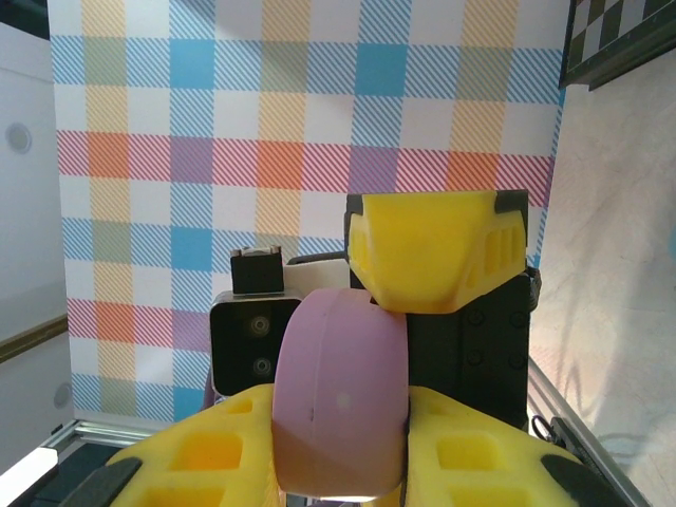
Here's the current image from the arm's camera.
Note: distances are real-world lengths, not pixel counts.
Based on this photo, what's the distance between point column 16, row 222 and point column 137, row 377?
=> About 102.3 centimetres.
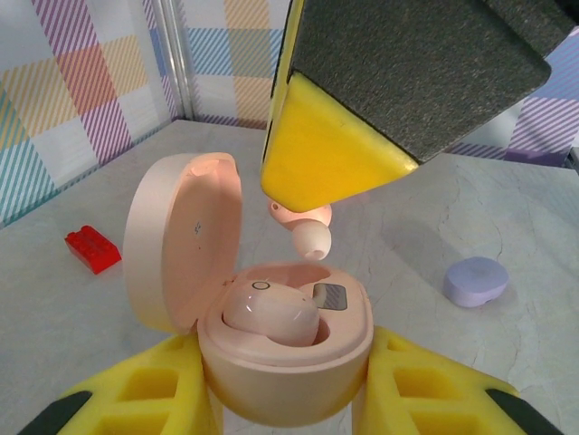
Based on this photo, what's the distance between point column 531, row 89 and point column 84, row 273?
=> About 42.3 centimetres.
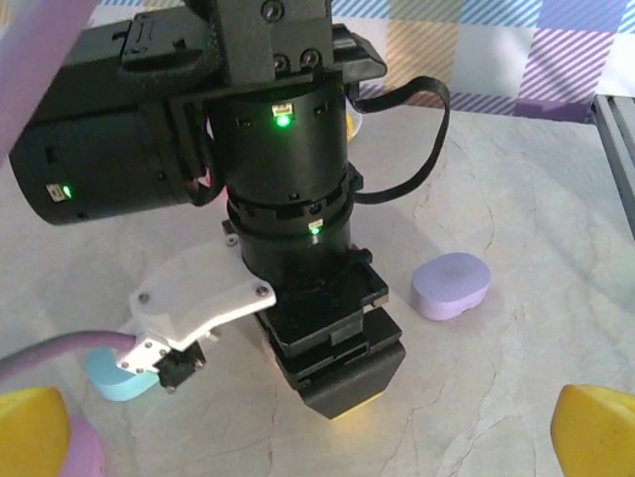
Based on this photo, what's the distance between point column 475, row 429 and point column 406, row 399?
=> About 4.2 centimetres.
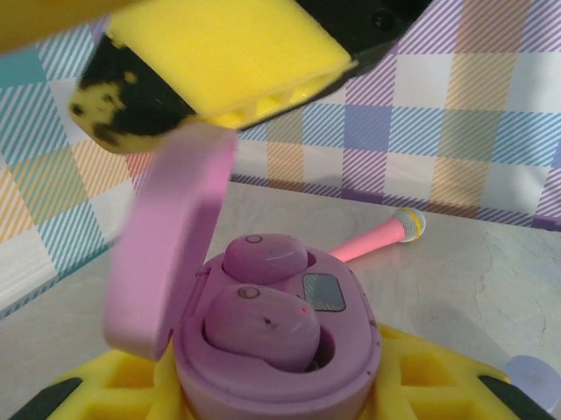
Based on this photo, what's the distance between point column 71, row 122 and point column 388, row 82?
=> About 52.3 centimetres.
